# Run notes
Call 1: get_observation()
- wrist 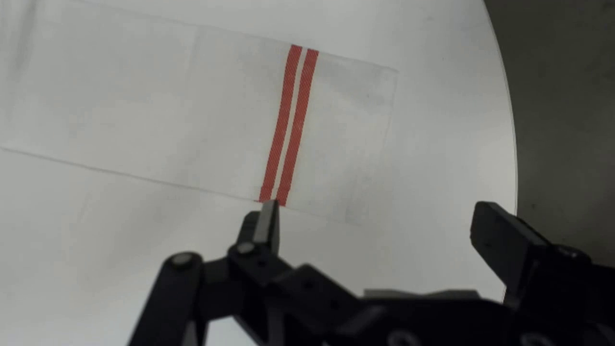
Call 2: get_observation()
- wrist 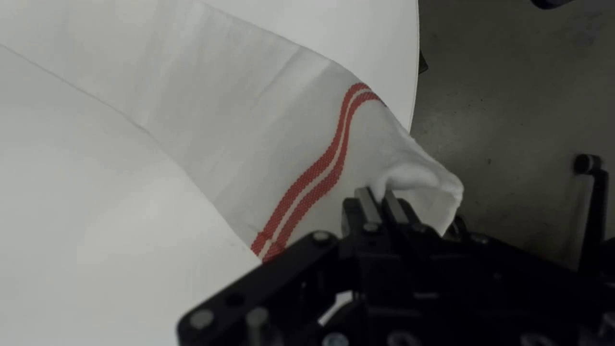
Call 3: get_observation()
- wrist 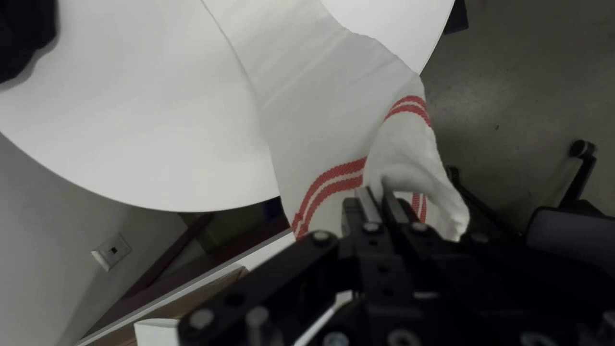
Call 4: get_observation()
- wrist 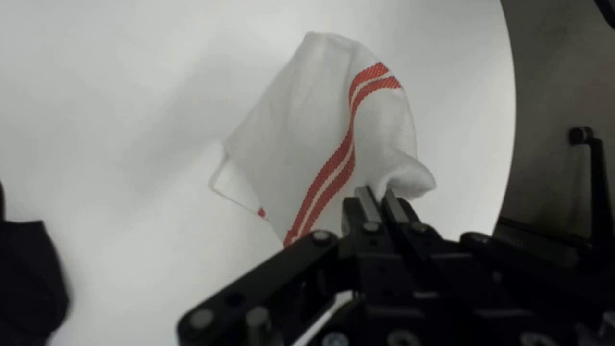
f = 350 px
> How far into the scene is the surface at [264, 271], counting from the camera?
The depth is 103 mm.
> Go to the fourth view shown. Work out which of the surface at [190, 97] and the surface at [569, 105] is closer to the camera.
The surface at [190, 97].
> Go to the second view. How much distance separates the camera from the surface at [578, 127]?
Estimated at 1142 mm.
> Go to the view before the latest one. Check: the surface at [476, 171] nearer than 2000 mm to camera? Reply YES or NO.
YES.
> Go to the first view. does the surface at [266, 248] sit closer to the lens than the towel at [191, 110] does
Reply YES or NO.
YES.
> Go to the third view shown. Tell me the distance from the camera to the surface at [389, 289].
Estimated at 91 mm.
